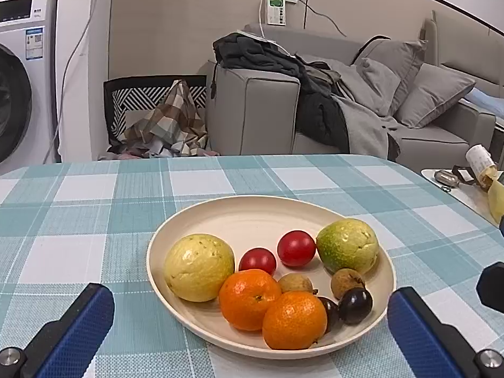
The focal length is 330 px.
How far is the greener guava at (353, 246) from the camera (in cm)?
28.8
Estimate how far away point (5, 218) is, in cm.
31.0
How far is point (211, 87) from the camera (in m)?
1.61
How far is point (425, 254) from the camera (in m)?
0.32
